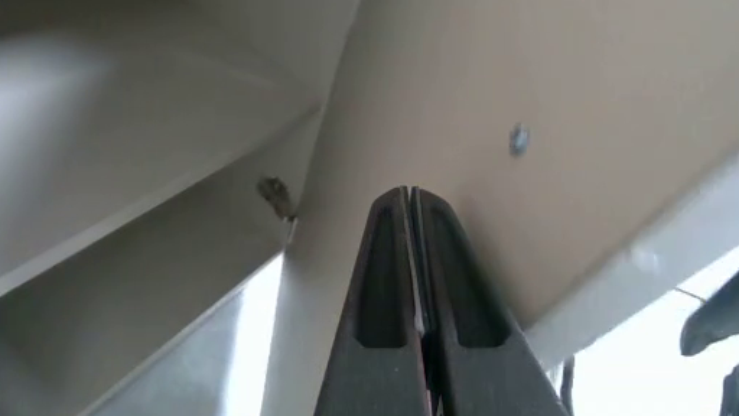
<question>How far is pixel (95, 187) from me, looking through this camera, in inches? Number only.</question>
<answer>14.3</answer>
<question>Need the closer of pixel (324, 42) and pixel (181, 174) to the camera.</question>
<answer>pixel (181, 174)</answer>
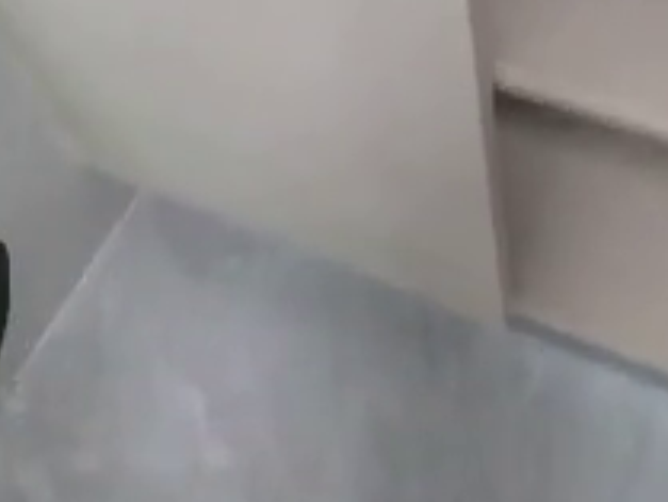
<question>How far is pixel (560, 30) from me, looking through this camera, in inches? Number only.</question>
<answer>22.7</answer>
<question>Need the closer of pixel (81, 263) and pixel (330, 238) to the camera.</question>
<answer>pixel (330, 238)</answer>
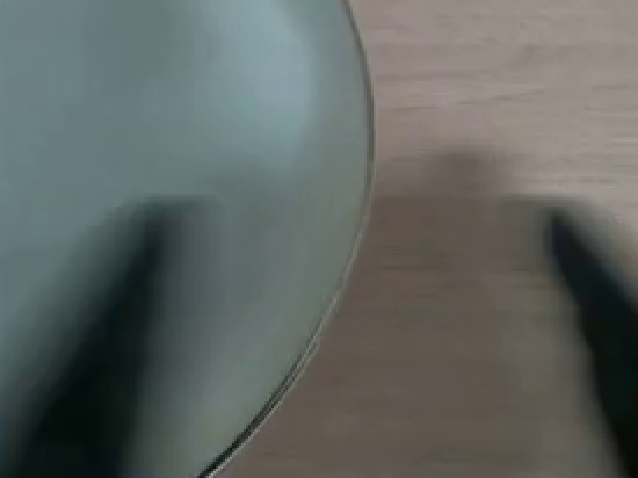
<question>How far is pixel (393, 230) from me, looking through this camera, in inches? Number only.</question>
<answer>5.4</answer>
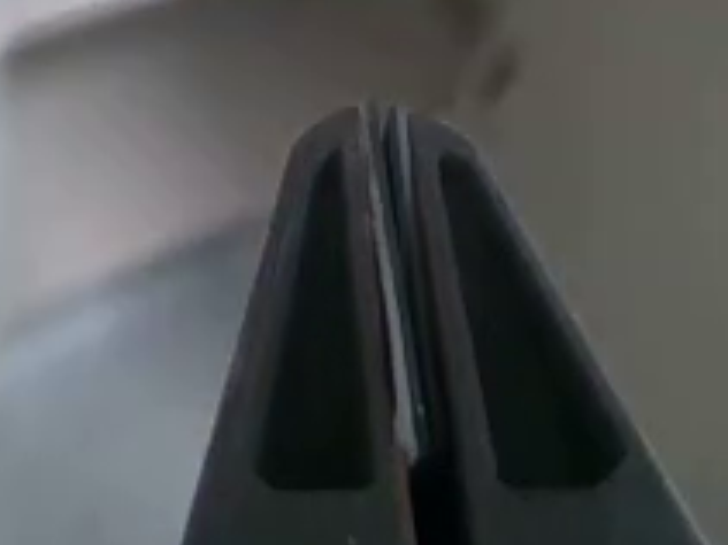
<question>How far is pixel (181, 187) from me, looking through this camera, in inches? Number only.</question>
<answer>31.3</answer>
